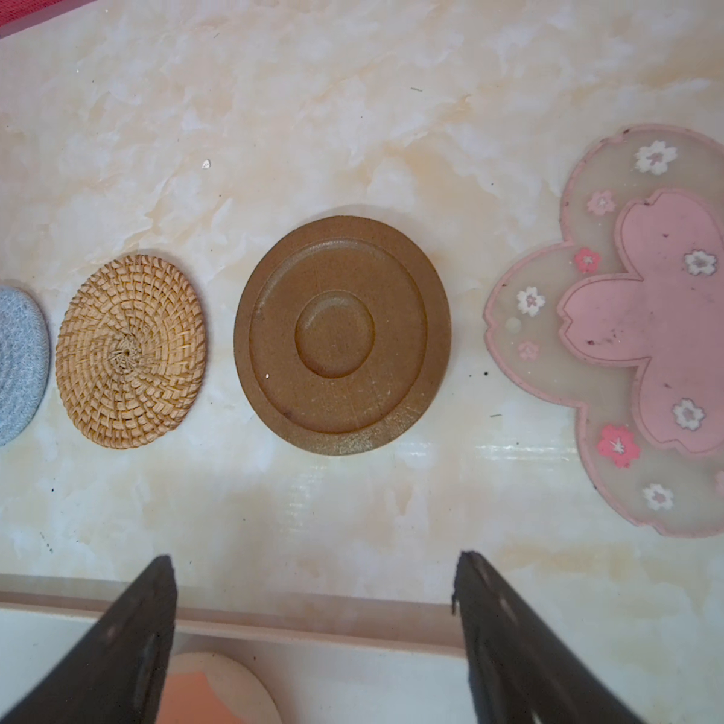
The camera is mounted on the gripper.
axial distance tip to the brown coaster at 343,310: 12.5 cm
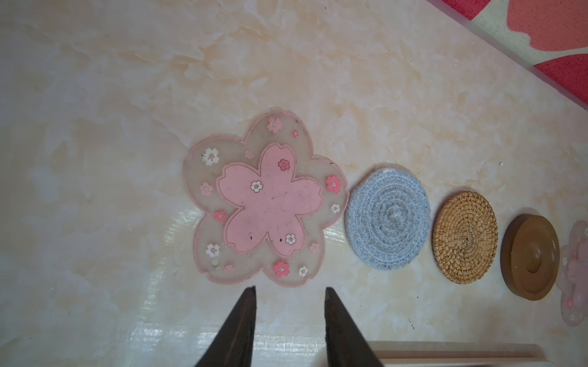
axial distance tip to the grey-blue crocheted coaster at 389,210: 12.2 cm
